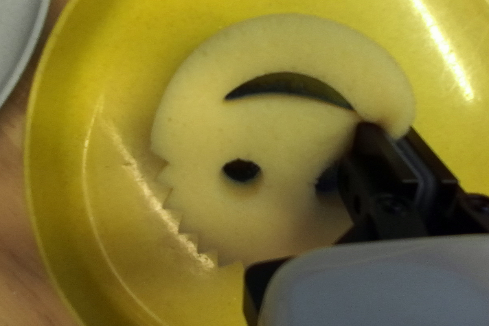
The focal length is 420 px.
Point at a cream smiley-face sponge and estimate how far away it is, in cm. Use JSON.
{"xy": [250, 147], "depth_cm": 15.2}
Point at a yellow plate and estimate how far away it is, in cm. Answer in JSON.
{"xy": [470, 4], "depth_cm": 18.1}
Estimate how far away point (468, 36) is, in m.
0.184
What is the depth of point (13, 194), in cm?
19.4
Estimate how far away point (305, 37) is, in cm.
13.3
